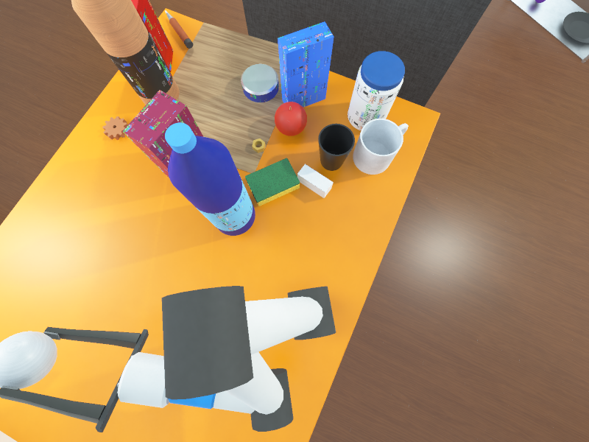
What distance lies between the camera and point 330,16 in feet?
3.311

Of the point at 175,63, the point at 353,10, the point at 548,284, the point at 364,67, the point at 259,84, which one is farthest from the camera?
the point at 548,284

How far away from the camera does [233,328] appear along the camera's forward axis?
0.191m

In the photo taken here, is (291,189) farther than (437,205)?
No

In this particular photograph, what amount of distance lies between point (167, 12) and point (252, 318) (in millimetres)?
862

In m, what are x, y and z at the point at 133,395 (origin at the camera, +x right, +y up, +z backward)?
(-0.194, -0.210, -0.365)

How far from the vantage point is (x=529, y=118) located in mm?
1646

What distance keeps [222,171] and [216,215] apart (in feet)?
0.360

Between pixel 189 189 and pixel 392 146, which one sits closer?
pixel 189 189

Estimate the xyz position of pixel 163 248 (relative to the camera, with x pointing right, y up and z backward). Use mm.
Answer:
(-267, -56, -619)

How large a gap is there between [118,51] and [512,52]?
2113 millimetres

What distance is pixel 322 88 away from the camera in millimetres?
670

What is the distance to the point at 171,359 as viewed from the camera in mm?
182

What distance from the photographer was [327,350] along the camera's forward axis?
564 mm

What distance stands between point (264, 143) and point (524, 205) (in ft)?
4.859

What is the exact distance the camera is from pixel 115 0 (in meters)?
0.482

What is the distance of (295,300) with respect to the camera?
0.330 metres
